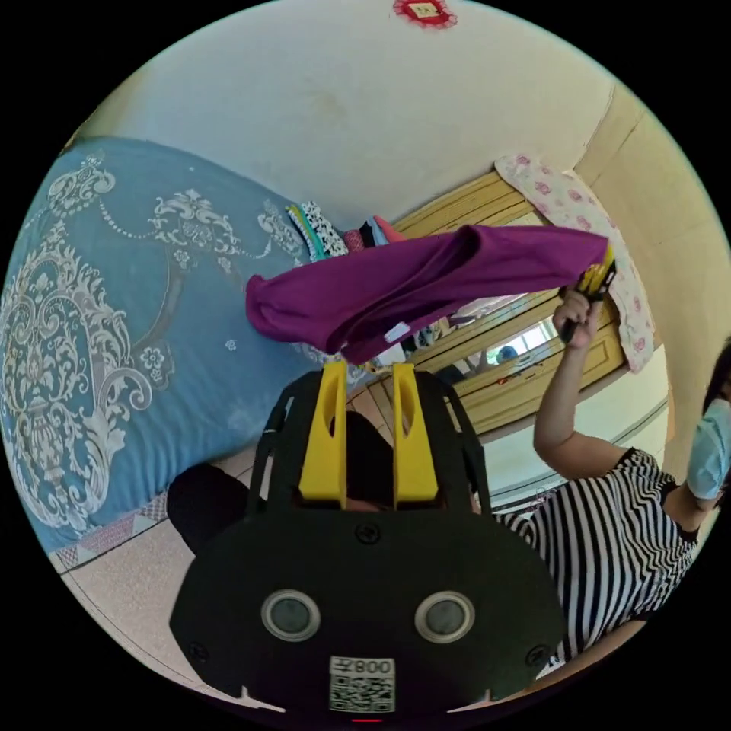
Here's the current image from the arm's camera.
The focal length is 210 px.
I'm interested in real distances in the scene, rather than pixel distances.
Can you measure the spot at (482, 418) to the spot at (434, 229)?
Around 1.64 m, point to point.
Can you measure the spot at (530, 375) to the spot at (217, 283)?
Around 2.00 m, point to point.
Can you measure the spot at (346, 244) to the spot at (218, 445)?
Around 1.36 m, point to point.
The spot at (218, 445) is less than 0.63 m from camera, true? True or false?
true
For this image, determine the depth of the spot at (217, 283).
I'd estimate 0.41 m.
Out of the spot at (500, 416) and the spot at (346, 244), which one is the farther away?
I think the spot at (500, 416).
How far is the spot at (482, 418) from me, looking through this camera?
1.68 m.
